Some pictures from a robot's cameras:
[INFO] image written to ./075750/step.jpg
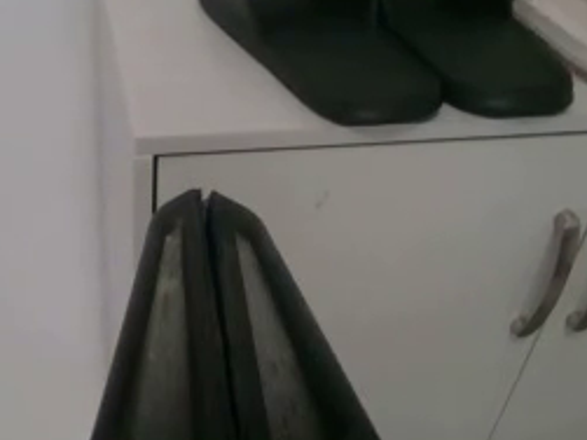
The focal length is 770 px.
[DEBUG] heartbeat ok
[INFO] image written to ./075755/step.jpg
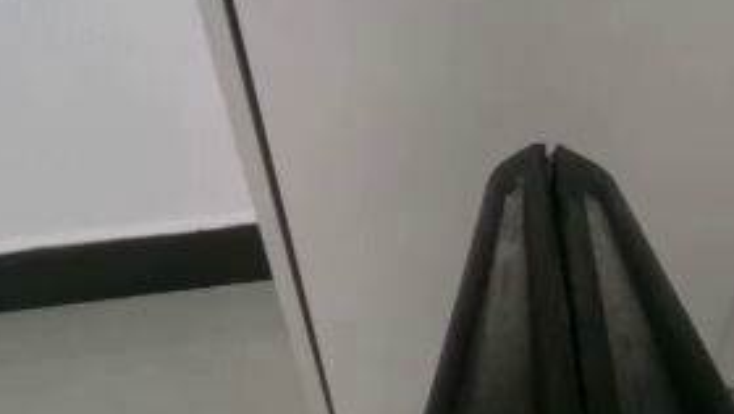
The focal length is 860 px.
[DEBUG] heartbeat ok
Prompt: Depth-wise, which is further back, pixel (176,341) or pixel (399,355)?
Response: Pixel (176,341) is the more distant one.

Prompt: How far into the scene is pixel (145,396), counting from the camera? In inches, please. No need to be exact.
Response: Pixel (145,396) sits about 26 in away.

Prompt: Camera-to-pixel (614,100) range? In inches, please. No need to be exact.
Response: Depth: 12 in.

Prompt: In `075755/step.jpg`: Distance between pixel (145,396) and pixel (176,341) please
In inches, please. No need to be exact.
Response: That's roughly 2 in.

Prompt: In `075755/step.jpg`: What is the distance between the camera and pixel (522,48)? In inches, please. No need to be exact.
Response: Around 12 in.

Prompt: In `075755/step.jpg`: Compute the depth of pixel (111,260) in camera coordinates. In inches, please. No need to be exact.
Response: 27 in.

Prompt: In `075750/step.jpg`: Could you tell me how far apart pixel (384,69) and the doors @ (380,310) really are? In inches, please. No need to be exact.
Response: Approximately 5 in.

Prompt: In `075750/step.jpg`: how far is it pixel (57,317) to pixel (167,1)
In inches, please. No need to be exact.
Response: Around 14 in.

